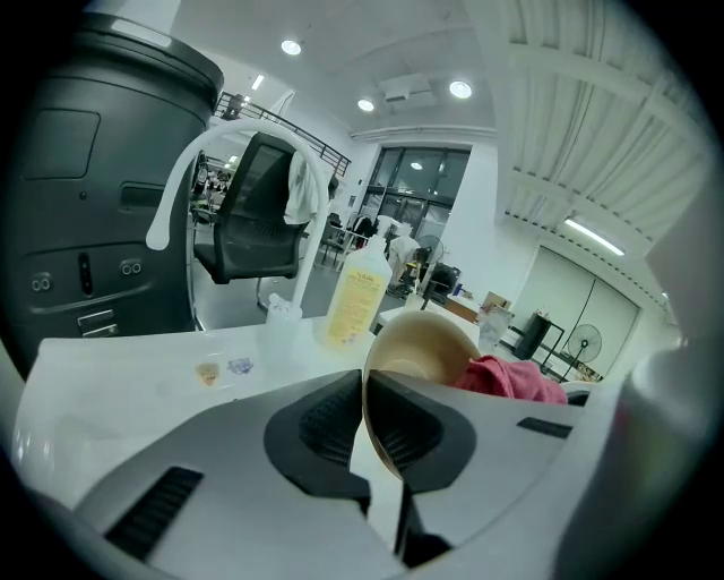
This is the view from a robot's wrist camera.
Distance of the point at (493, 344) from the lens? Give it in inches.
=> The depth is 135.2 in.
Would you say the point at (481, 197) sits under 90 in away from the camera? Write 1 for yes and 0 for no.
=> 0
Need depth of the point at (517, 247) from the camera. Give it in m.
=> Close to 3.385 m.
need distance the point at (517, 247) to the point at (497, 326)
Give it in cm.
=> I get 207.6 cm.
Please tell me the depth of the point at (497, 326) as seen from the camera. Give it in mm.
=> It's 3403 mm away.
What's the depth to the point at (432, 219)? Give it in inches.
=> Around 193.8 in.
